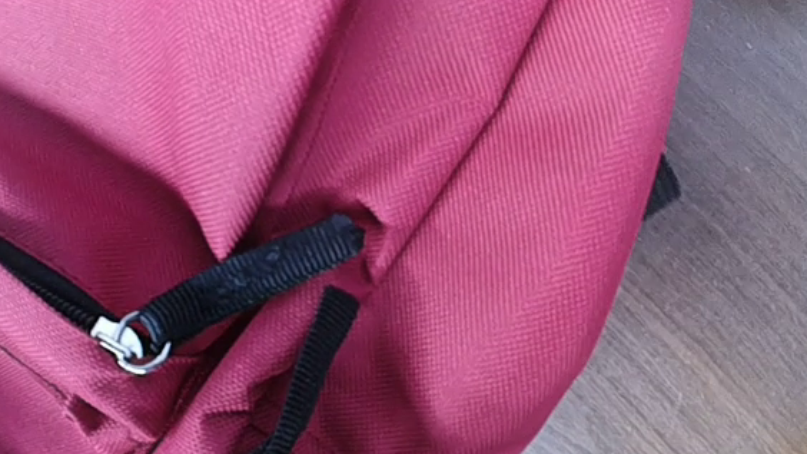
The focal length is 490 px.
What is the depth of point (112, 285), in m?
0.122
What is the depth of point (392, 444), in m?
0.131
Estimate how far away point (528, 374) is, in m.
0.123
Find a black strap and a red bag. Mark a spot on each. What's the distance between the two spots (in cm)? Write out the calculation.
Black strap: pixel (282, 264), depth ≈ 11.4 cm
Red bag: pixel (238, 142), depth ≈ 11.0 cm
Offset across the image ≈ 3.1 cm
Depth offset = 11.4 − 11.0 = 0.4 cm
Distance = √(offset across the image² + depth offset²) = √(3.1² + 0.4²) = 3.1 cm
